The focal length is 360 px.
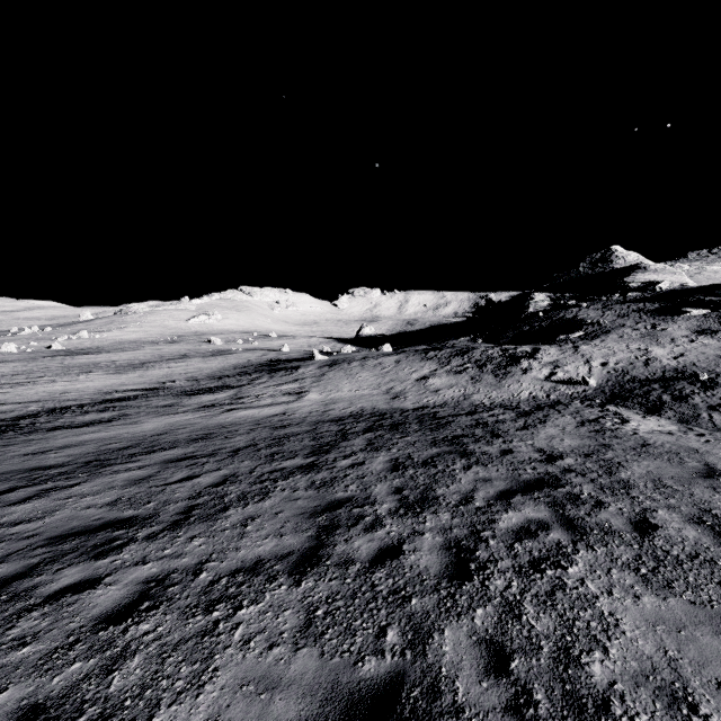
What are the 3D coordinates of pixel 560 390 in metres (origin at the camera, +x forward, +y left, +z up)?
(19.69, -10.92, -1.63)

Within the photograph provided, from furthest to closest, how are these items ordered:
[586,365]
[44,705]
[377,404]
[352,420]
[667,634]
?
[586,365]
[377,404]
[352,420]
[667,634]
[44,705]

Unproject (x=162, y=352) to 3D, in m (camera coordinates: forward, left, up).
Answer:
(53.56, 29.38, 1.26)

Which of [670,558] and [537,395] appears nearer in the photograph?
[670,558]

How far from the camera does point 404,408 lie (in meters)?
17.8

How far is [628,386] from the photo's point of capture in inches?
742

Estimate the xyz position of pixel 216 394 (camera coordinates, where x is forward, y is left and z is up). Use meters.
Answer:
(23.39, 9.32, -2.23)

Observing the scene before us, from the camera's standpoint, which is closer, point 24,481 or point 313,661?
point 313,661

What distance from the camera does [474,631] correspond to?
12.2 feet

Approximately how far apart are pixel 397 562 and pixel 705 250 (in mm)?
92737

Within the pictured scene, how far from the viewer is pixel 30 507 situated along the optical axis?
24.4 ft

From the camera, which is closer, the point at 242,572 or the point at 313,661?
the point at 313,661

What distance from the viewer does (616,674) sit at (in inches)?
126

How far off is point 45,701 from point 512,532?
570 cm

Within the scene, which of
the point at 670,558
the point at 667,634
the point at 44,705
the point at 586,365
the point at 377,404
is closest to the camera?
the point at 44,705

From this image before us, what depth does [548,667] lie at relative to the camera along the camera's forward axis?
3293 mm

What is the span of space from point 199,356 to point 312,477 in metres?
42.7

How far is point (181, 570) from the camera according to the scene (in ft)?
16.5

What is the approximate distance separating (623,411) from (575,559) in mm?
13401

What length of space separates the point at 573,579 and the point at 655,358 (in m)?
23.4

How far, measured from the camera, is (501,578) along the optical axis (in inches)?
179

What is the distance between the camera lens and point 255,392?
2322cm

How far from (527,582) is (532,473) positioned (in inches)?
161
